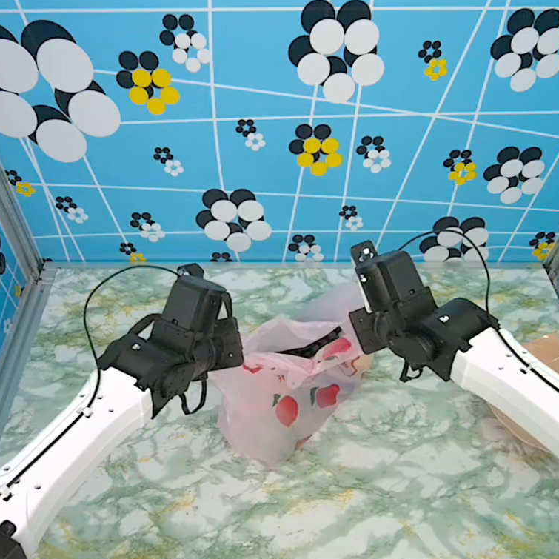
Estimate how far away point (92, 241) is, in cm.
122.6
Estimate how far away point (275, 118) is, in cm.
99.7
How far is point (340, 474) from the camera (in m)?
0.916
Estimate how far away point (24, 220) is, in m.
1.169
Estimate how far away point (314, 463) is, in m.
0.934
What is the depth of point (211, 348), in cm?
68.7
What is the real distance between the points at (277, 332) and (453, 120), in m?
0.511
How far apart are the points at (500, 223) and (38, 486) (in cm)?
106.9
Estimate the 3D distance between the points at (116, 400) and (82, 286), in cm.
72.8
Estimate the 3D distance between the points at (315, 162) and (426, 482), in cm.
62.7
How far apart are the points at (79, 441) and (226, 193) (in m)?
0.746
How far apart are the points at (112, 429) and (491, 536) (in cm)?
65.6
